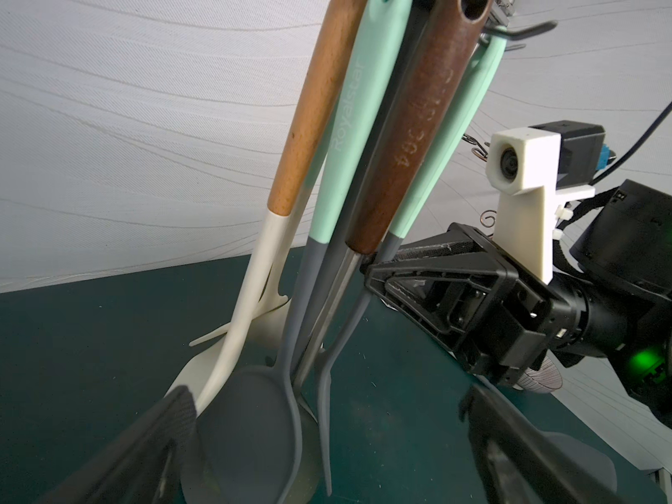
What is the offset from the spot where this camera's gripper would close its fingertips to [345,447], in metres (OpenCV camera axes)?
(0.014, 0.180, 0.264)

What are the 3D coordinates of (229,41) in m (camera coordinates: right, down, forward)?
(-0.139, -0.257, 0.357)

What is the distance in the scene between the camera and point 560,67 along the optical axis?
1.771 feet

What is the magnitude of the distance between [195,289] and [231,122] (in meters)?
0.256

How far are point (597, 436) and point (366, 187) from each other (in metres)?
0.709

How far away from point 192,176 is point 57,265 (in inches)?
8.20

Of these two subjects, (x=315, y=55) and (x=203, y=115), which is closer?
(x=315, y=55)

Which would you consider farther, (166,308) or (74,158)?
(166,308)

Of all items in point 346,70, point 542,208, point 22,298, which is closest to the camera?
point 346,70

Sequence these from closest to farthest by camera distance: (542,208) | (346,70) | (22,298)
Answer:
(346,70) → (542,208) → (22,298)

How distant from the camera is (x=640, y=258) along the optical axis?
177mm

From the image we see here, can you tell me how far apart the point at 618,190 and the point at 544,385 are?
1.486ft

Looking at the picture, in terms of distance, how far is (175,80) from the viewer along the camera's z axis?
1.133 ft

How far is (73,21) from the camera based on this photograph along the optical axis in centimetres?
26.1

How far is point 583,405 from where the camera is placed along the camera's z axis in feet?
1.959

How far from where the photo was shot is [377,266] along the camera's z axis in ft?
0.518

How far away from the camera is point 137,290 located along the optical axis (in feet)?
1.377

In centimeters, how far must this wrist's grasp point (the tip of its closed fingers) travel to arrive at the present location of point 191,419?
4.8

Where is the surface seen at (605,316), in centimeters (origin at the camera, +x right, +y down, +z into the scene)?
(17.3, 3.9, 18.7)

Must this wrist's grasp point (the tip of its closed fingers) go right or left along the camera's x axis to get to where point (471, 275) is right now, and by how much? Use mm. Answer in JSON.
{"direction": "right", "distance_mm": 79}

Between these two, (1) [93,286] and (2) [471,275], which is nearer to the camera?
(2) [471,275]

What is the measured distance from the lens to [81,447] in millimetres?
269

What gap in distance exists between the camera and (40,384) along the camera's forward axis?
293mm

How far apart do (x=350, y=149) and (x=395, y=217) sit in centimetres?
3.7

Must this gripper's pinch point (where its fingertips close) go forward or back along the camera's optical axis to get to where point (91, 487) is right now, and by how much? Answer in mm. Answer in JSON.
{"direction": "back", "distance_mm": 38}

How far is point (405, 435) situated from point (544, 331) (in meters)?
0.312

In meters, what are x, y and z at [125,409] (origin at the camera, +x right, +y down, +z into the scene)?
(-0.227, 0.159, 0.304)
